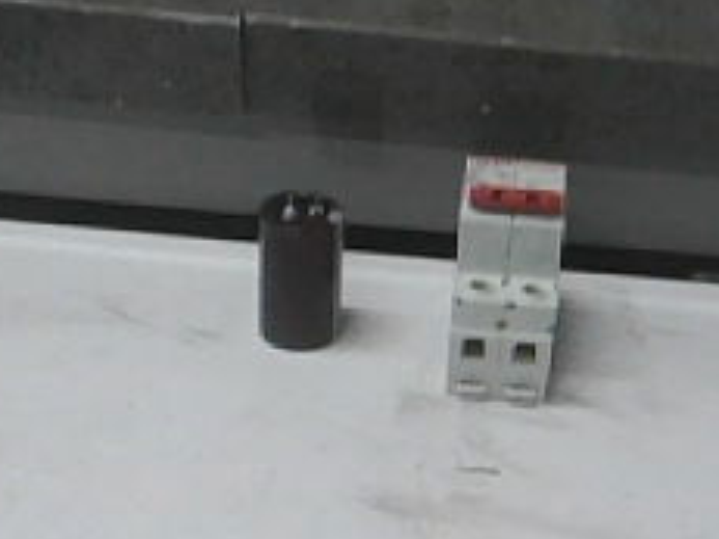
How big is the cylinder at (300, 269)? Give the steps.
Real span ≈ 5.6 cm
Opposite edges: (300, 194), (300, 350)
Apparent span = 350 − 194 = 156 px
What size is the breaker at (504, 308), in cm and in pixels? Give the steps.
Real span ≈ 8.3 cm
Opposite edges: (497, 398), (518, 159)
Apparent span = √((518 − 497)² + (398 − 159)²) = 240 px
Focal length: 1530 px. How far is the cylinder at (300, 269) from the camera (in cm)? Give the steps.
Depth = focal length × real span ÷ apparent span = 1530 × 5.6 ÷ 156 = 54.9 cm
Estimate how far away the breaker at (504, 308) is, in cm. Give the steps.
Depth = focal length × real span ÷ apparent span = 1530 × 8.3 ÷ 240 = 52.9 cm
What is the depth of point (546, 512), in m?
0.486
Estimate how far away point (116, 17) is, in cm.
55.3
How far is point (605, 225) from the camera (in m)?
0.606
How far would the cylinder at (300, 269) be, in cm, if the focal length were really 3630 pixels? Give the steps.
Depth = focal length × real span ÷ apparent span = 3630 × 5.6 ÷ 156 = 130.3 cm
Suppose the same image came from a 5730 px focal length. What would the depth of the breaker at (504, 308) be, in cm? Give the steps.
Depth = focal length × real span ÷ apparent span = 5730 × 8.3 ÷ 240 = 198.2 cm
